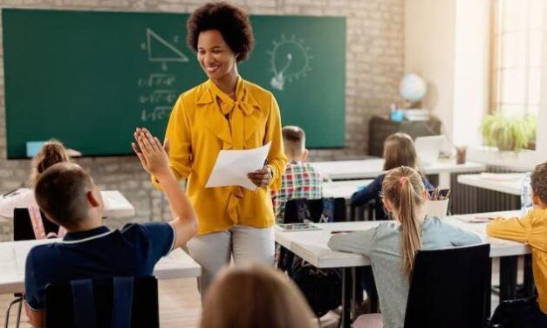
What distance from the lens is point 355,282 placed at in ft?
11.0

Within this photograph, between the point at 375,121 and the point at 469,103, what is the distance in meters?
0.91

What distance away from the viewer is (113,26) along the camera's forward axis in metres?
6.30

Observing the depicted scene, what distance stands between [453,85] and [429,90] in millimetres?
390

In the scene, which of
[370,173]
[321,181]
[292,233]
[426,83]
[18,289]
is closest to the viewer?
[18,289]

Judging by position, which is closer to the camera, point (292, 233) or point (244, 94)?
point (244, 94)

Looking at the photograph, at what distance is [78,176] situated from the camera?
6.52 feet

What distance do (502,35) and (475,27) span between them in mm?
261

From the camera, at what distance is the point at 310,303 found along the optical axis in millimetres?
3588

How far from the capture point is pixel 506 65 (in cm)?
677

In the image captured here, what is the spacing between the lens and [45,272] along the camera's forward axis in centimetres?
201

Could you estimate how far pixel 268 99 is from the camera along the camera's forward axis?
2846 millimetres

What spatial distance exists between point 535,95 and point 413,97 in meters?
1.21

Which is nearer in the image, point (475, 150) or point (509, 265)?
point (509, 265)

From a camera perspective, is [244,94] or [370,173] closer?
[244,94]

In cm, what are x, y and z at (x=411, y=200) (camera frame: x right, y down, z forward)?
(51, 13, 283)

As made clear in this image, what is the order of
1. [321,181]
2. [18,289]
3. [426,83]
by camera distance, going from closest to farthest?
[18,289] → [321,181] → [426,83]

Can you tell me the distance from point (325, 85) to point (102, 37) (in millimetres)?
2103

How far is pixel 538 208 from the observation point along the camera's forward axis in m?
3.21

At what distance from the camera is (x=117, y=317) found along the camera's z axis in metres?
1.98

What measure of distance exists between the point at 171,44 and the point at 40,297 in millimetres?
4660

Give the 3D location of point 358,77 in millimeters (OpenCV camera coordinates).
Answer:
(826, -847, 7410)

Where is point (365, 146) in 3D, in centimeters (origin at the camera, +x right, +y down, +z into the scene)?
(92, -18, 759)
